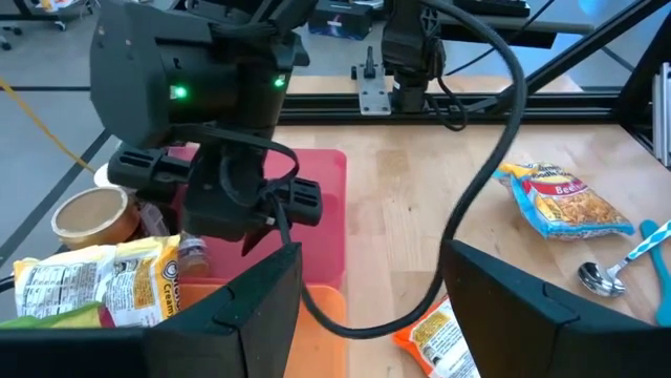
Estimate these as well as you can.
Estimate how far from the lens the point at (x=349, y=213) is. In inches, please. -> Approximately 17.0 inches
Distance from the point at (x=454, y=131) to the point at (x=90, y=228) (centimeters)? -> Approximately 50.0 centimeters
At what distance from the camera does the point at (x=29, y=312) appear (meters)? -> Approximately 0.239 meters
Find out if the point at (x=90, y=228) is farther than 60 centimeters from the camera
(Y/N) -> N
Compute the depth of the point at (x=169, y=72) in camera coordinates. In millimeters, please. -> Approximately 181 millimeters
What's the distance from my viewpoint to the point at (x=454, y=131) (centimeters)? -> Approximately 55.6 centimeters
